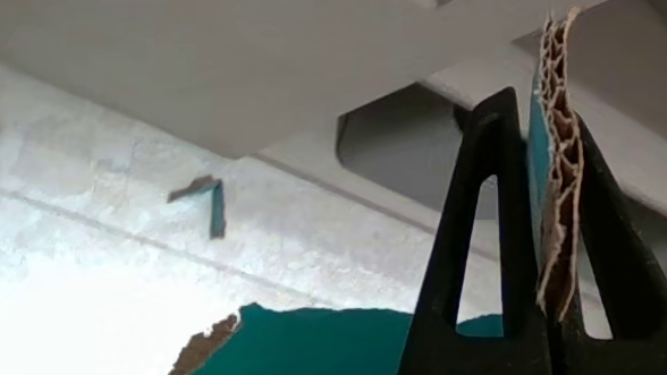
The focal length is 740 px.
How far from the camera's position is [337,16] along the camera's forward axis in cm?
50.6

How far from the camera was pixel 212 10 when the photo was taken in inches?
21.87

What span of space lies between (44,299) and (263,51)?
0.437m

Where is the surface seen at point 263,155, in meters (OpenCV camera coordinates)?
(-0.085, -0.042, 0.967)

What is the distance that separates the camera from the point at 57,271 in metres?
0.884

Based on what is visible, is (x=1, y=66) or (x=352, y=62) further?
(x=1, y=66)

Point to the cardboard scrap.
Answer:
(560, 117)

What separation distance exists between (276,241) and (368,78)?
0.438 metres

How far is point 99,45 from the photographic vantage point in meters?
0.708

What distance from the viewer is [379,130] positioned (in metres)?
0.875

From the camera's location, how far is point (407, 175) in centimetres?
93.0

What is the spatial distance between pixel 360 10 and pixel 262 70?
17.3cm

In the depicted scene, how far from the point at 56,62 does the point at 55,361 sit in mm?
324

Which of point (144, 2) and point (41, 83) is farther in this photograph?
point (41, 83)

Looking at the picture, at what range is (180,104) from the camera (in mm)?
810

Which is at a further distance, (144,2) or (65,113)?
(65,113)

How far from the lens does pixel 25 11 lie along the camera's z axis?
67.8 centimetres

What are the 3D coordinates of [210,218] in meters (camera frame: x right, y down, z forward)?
(-0.147, 0.035, 0.955)
